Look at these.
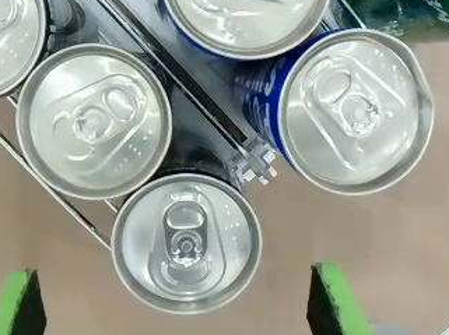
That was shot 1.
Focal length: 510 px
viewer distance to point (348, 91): 15 cm
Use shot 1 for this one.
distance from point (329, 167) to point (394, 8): 9 cm
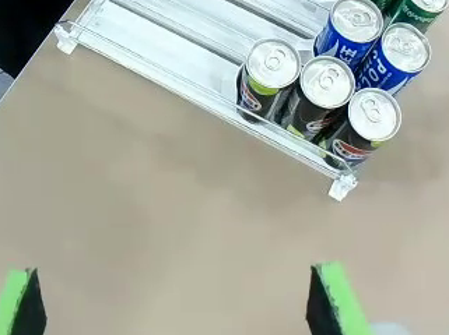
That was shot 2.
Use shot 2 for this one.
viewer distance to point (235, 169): 55 cm
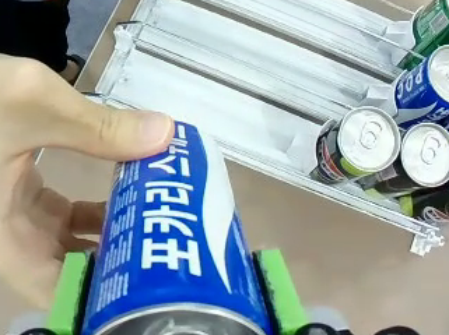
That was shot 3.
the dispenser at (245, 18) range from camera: 52 cm
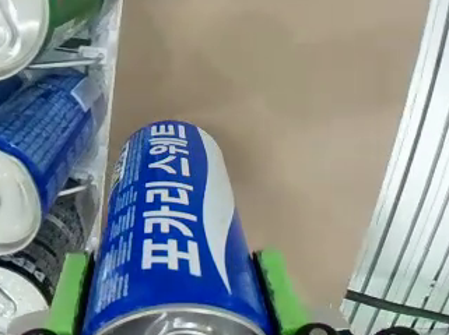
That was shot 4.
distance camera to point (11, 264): 22 cm
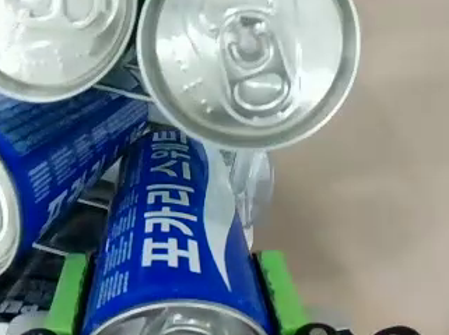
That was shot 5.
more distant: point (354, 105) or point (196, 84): Point (354, 105)
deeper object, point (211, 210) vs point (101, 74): Point (211, 210)
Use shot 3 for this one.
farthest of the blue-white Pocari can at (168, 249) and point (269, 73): Point (269, 73)
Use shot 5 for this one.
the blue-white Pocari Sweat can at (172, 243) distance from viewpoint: 13 cm
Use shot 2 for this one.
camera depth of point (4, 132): 54 cm
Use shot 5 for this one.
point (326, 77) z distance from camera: 12 cm
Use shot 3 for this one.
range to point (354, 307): 48 cm
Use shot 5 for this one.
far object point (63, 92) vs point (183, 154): Point (183, 154)
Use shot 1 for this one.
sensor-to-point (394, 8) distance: 20 cm
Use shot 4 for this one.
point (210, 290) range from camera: 11 cm
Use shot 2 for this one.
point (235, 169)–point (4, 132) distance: 27 cm
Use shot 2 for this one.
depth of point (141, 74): 57 cm
